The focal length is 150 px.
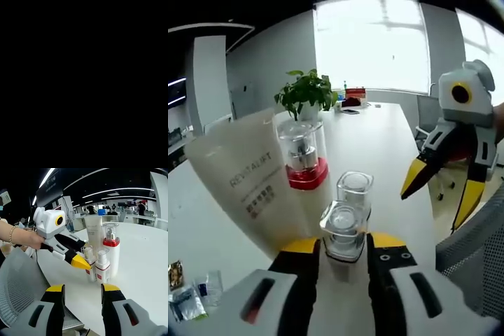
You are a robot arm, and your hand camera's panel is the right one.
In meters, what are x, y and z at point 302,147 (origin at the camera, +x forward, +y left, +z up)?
(0.114, 0.026, 0.016)

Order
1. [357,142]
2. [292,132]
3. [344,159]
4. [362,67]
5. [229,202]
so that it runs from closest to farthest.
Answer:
[229,202] < [292,132] < [344,159] < [357,142] < [362,67]

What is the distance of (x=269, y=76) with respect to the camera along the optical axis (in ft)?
7.35

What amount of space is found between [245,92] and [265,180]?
3.56 m

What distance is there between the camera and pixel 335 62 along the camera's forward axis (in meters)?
1.91

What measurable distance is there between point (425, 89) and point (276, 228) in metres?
2.45

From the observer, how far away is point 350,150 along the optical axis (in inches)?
18.21

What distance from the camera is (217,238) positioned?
0.19m

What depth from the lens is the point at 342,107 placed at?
1285 mm

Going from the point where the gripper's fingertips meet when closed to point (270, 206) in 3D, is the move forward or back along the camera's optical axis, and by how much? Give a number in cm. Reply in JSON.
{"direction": "back", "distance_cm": 4.0}

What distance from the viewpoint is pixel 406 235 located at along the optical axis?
192 mm

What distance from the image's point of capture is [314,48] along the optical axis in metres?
1.81

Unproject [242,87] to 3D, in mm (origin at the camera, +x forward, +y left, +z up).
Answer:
(2487, 2113, 1816)

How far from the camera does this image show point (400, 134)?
57.5 cm

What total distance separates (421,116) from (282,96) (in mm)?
1279

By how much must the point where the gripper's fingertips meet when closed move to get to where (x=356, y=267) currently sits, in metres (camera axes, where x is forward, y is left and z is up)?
(0.036, -0.030, -0.080)

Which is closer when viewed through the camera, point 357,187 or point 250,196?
point 250,196

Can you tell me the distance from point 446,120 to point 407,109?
2160 millimetres

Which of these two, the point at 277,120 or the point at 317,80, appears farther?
the point at 277,120

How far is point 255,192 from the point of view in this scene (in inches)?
2.93

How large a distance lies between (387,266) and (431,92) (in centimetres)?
236.0

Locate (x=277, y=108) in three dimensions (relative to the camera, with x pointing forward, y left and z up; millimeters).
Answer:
(2557, 1136, 1151)

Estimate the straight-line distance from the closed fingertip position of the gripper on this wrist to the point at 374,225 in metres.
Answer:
0.12

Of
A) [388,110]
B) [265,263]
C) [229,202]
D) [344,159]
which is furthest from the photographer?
[388,110]

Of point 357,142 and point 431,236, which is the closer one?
point 431,236

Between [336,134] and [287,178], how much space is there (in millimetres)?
528

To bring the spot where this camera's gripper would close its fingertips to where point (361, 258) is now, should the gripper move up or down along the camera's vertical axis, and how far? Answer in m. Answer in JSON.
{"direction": "down", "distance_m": 0.073}
